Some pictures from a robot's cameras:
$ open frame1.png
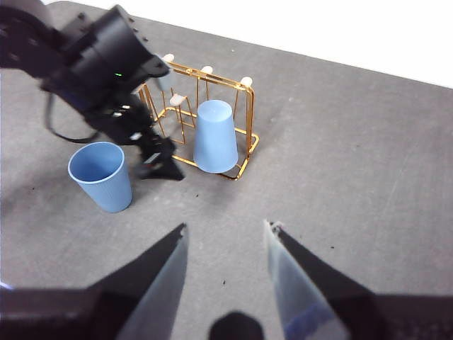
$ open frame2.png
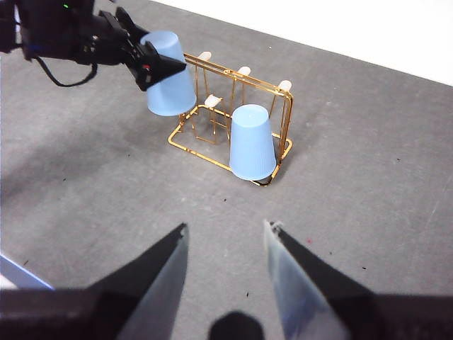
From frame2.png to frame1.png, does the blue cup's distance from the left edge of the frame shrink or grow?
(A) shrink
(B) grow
(A)
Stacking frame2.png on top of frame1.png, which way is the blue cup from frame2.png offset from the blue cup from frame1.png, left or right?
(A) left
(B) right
(B)
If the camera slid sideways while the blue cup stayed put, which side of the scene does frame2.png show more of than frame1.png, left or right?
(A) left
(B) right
(A)
